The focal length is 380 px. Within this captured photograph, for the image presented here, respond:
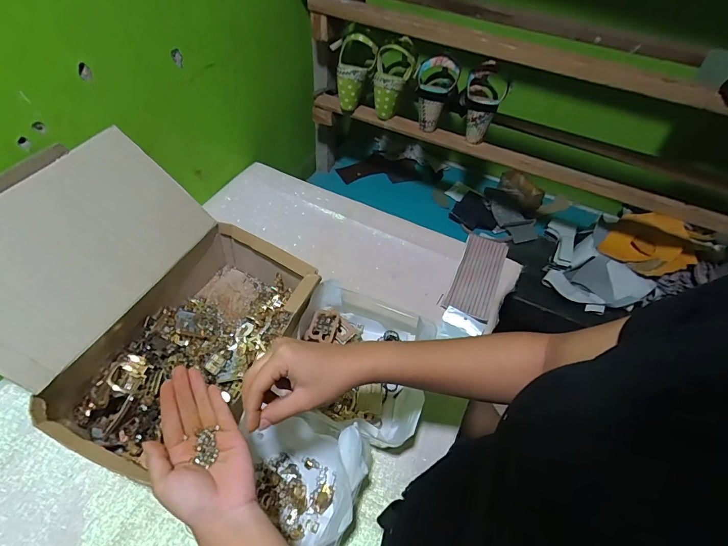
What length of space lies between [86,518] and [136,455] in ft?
0.258

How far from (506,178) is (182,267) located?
894 mm

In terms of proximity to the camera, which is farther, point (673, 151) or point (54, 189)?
point (673, 151)

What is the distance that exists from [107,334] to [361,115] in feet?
2.111

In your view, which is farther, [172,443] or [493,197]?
[493,197]

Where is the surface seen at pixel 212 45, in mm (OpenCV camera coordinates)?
(-257, -386, 653)

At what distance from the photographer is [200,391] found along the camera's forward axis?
1.233 feet

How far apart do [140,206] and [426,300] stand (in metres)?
0.477

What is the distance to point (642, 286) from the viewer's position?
0.844m

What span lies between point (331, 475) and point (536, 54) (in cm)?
72.6

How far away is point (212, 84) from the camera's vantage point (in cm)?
68.6

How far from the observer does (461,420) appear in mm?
563

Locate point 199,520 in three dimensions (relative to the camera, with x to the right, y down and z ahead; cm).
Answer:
(-13.2, 19.9, 30.9)

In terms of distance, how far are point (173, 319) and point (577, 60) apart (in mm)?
784

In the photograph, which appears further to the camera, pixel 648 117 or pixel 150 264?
pixel 648 117

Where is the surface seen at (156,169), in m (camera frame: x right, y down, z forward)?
(-0.307, -0.153, 0.569)

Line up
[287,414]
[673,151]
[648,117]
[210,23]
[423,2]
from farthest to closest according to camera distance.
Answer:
[673,151], [648,117], [423,2], [210,23], [287,414]

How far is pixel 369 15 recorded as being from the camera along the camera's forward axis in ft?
2.377

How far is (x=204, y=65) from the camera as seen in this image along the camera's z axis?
650 mm

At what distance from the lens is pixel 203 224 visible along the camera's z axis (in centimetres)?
60.1

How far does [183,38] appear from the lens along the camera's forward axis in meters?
0.605

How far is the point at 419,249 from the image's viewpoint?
0.752 meters

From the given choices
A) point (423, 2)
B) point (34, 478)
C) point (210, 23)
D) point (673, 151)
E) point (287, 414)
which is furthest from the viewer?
point (673, 151)
